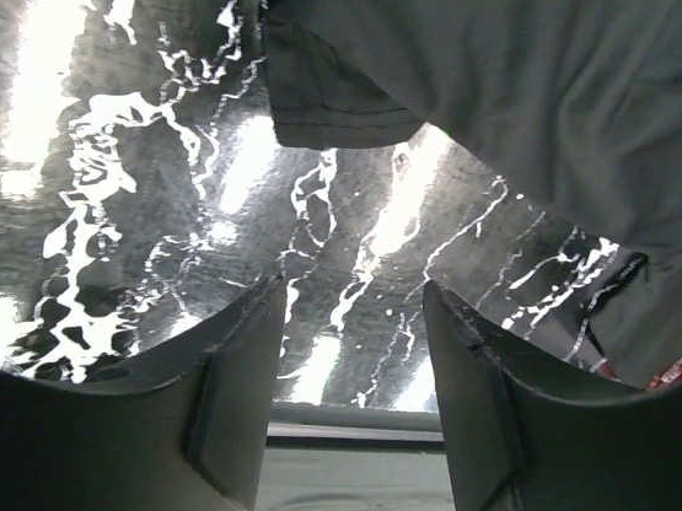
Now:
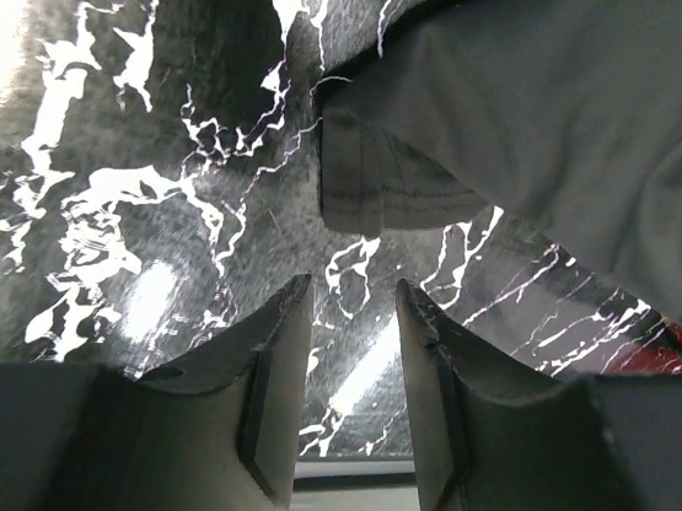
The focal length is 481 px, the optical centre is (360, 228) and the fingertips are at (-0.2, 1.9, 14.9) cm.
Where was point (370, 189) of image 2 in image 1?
[310, 105]
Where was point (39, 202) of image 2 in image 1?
[53, 123]
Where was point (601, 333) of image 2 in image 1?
[572, 277]
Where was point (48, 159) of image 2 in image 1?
[60, 86]
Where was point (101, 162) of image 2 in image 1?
[98, 89]
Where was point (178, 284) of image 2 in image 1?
[167, 205]
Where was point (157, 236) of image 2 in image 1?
[147, 157]
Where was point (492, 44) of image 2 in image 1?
out of view
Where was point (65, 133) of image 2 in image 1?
[71, 63]
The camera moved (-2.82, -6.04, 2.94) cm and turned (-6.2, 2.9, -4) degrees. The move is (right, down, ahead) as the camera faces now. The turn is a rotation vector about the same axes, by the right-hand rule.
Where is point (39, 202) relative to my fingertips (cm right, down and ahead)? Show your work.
Match in image 1: (53, 123)
Lens distortion: small
Corrected for the turn = (53, 123) rotated by (6.2, -2.9, 4) degrees = (17, 38)
Parallax in y = 38 - 202 = -164 px
Pixels from centre = 38 - 228 = -190 px
Depth = (focal length · move down - pixels from centre · move ahead) / parallax = (481 · (-6.04) - (-190) · 2.94) / (-164) = (-2905.24 - (-558.6)) / (-164) = -2346.64 / (-164) = 14.3 cm
Right of the camera ≈ -9.7 cm
Down from the camera ≈ -0.8 cm
From the fingertips = (right, down, depth) - fingertips = (-9.7, -0.8, 14.3) - (-0.2, 1.9, 14.9) = (-9.5, -2.7, -0.6) cm
Between the fingers? no
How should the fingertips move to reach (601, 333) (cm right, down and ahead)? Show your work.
Match in image 1: (572, 277)
Lens distortion: small
Corrected for the turn = (572, 277) rotated by (6.2, -2.9, 4) degrees = (540, 238)
Parallax in y = 238 - 333 = -95 px
Pixels from centre = 238 - 228 = 10 px
Depth = (focal length · move down - pixels from centre · move ahead) / parallax = (481 · (-6.04) - 10 · 2.94) / (-95) = (-2905.24 - 29.4) / (-95) = -2934.64 / (-95) = 30.9 cm
Right of the camera = (x - centre x) · depth / focal length = (601 - 360) · 30.9 / 481 = 15.5 cm
Down from the camera = (y - centre y) · depth / focal length = (333 - 228) · 30.9 / 481 = 6.7 cm
From the fingertips = (right, down, depth) - fingertips = (15.5, 6.7, 30.9) - (-0.2, 1.9, 14.9) = (15.7, 4.8, 16.0) cm
Between the fingers? no
